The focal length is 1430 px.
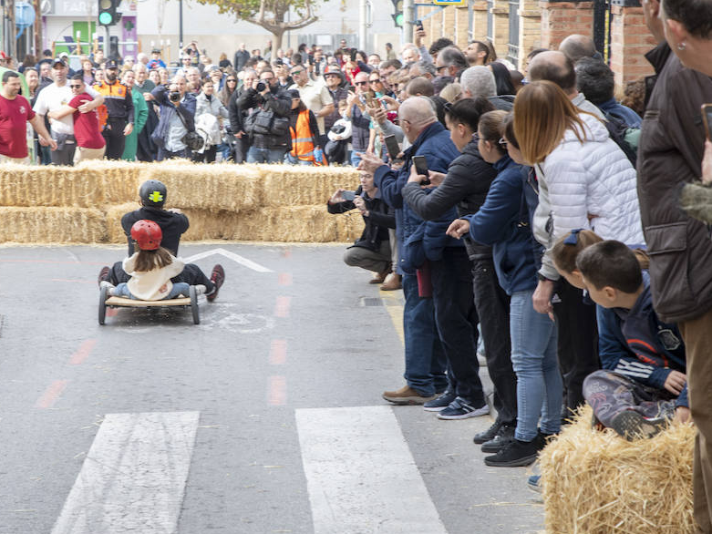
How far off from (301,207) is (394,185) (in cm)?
881

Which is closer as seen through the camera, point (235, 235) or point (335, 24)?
point (235, 235)

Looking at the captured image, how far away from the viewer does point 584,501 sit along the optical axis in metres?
5.50

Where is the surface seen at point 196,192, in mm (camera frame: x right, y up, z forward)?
(-1999, 931, 17877)

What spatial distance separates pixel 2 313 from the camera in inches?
514

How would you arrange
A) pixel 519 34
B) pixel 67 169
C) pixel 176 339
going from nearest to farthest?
pixel 176 339 → pixel 67 169 → pixel 519 34

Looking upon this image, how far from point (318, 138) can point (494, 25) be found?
4.58 m

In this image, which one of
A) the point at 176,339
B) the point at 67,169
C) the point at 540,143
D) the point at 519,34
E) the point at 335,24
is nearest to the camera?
the point at 540,143

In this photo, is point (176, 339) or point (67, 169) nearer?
point (176, 339)

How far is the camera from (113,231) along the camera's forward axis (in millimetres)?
17989

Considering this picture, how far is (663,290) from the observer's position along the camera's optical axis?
5244 millimetres

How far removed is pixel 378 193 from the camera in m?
9.89

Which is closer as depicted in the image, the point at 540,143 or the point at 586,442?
the point at 586,442

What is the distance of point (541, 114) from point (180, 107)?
1671 cm

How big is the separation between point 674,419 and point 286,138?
54.5ft

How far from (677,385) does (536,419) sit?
209 centimetres

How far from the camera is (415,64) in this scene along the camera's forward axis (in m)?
16.2

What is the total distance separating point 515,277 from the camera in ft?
25.7

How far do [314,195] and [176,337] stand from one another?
248 inches

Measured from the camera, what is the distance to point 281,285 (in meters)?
14.9

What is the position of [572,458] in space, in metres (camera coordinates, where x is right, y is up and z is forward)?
(0.83, -0.73, 5.54)

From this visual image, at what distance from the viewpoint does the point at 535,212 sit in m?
7.42

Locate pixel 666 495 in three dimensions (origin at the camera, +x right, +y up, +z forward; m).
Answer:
(1.17, -0.86, 5.49)
